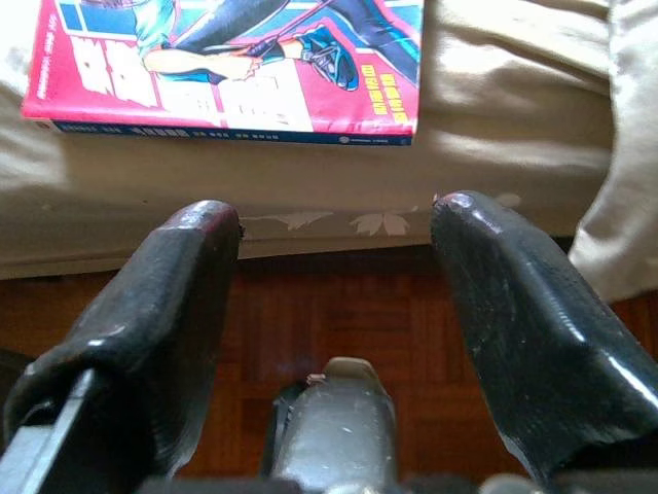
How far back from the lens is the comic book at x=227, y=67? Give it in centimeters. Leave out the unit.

20.8

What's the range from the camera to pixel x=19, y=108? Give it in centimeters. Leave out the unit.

22.3

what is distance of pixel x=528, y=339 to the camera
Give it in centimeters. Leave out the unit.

6.1

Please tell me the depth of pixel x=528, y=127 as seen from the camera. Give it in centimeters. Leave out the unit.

21.4

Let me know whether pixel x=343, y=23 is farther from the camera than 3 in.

yes

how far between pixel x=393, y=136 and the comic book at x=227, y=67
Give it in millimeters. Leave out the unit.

91

